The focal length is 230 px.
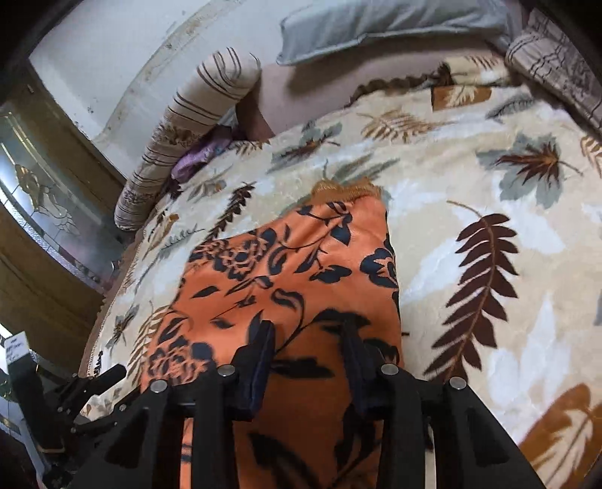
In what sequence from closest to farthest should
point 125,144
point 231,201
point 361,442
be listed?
point 361,442
point 231,201
point 125,144

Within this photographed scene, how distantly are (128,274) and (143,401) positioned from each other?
0.680 meters

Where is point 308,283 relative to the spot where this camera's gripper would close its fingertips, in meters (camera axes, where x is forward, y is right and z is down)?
(0.020, 0.001, -0.025)

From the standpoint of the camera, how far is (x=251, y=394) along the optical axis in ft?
0.219

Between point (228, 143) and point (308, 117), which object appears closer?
point (308, 117)

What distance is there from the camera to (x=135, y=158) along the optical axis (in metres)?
0.924

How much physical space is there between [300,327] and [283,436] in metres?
0.061

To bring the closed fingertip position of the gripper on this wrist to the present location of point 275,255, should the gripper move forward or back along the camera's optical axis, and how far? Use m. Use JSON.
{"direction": "forward", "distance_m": 0.060}

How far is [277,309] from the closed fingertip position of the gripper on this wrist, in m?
0.024

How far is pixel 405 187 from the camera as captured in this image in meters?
0.224

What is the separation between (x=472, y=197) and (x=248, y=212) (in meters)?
0.307

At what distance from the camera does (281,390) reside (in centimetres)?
10.5

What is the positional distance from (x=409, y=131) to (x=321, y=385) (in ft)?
1.128

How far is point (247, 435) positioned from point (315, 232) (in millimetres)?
147

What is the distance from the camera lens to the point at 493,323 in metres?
0.115

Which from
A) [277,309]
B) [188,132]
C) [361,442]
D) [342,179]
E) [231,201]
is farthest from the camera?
[188,132]

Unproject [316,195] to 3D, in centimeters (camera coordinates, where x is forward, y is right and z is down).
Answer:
(19.7, 1.0, -6.2)

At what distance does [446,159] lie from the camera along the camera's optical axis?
213mm

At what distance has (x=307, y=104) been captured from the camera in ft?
1.474

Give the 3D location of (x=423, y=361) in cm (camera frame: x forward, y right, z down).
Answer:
(12.8, 7.7, 6.3)

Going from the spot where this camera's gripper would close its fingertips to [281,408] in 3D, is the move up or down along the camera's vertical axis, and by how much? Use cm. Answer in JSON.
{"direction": "down", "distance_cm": 3.5}

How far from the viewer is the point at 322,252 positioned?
0.550ft

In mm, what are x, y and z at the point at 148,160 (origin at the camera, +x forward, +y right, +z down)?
(474, -427, -286)

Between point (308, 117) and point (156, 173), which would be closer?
point (308, 117)

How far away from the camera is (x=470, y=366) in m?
0.108

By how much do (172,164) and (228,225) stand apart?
379mm

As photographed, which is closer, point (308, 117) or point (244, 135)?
point (308, 117)
